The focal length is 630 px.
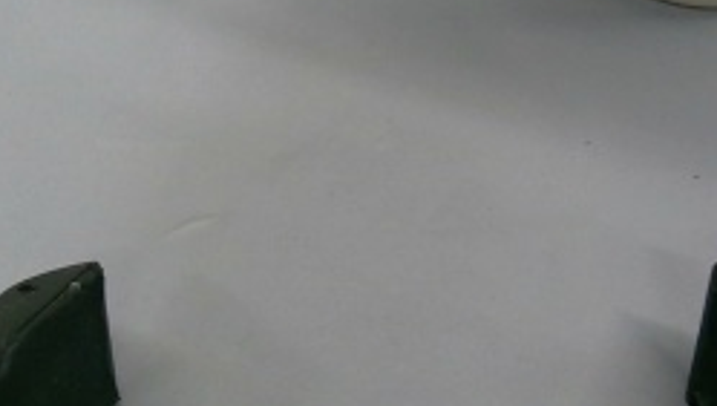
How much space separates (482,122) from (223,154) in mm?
50

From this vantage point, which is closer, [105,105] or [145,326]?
[145,326]

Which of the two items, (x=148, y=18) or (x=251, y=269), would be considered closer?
(x=251, y=269)

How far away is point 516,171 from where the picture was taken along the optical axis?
118 mm

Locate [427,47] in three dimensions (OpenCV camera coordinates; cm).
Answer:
(1.4, -3.2, 13.3)

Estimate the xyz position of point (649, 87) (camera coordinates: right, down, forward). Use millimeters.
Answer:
(58, -23, 129)

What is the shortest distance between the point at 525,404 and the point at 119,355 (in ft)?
0.21

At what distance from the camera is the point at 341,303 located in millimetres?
104

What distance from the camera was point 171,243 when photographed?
0.11 m

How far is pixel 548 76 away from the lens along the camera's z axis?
130 mm

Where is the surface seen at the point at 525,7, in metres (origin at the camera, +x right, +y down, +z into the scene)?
(0.036, -0.042, 0.140)

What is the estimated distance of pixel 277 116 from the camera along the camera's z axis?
0.12 m

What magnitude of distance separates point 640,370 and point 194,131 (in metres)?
0.09

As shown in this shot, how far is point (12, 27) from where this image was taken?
135mm

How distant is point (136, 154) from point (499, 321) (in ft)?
0.24

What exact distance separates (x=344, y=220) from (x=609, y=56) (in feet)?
0.22

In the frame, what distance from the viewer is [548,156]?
0.12 m

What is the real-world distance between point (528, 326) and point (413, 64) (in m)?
0.06

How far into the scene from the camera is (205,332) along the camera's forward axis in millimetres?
101

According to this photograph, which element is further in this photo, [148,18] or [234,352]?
[148,18]

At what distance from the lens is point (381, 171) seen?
117 mm
